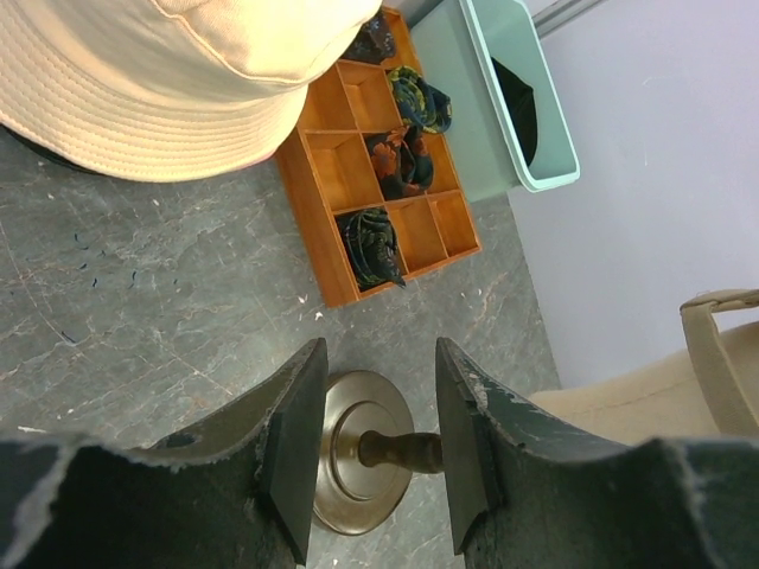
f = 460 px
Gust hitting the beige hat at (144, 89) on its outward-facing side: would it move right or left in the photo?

right

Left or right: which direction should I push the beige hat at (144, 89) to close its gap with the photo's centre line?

right

